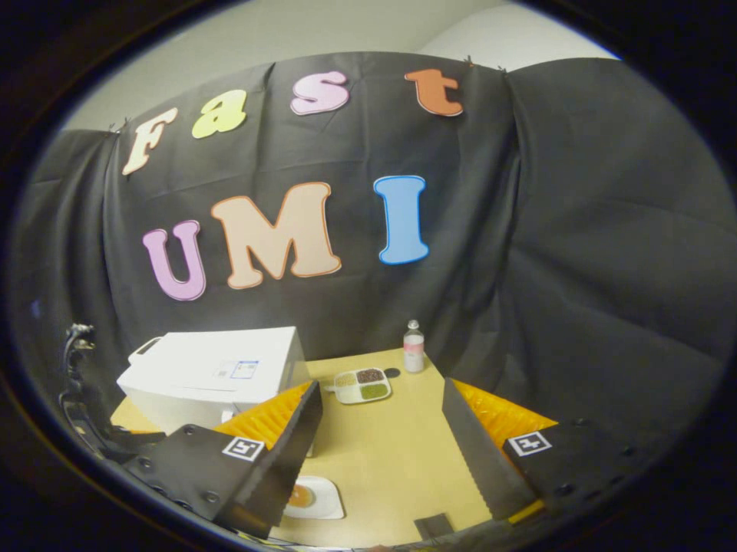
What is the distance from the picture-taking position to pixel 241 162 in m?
0.582

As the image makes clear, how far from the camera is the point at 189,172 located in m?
0.547

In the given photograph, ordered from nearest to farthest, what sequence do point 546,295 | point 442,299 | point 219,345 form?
1. point 219,345
2. point 546,295
3. point 442,299

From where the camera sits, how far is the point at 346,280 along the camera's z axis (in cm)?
72.4

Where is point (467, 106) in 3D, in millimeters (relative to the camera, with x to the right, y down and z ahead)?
(345, -704, 632)

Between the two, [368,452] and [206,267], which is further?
[206,267]

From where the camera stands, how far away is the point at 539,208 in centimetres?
62.5

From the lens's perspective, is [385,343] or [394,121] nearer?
[394,121]

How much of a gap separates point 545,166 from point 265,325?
1085 millimetres

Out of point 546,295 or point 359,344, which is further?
point 359,344

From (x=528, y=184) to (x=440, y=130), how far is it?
1.192 ft

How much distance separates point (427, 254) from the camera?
0.745 m

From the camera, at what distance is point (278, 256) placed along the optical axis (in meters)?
0.671

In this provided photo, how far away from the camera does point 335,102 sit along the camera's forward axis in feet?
1.918

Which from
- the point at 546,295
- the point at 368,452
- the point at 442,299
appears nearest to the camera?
the point at 368,452

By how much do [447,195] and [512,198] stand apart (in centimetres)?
25.7

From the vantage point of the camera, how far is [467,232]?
28.72 inches

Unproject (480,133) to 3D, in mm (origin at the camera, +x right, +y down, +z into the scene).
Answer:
(385, -578, 657)

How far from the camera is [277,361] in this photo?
41.3 cm

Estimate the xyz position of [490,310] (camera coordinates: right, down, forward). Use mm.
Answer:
(464, 145, 841)

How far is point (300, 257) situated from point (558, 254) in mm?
766

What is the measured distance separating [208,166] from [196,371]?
640 millimetres

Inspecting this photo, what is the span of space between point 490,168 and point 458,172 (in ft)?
0.388
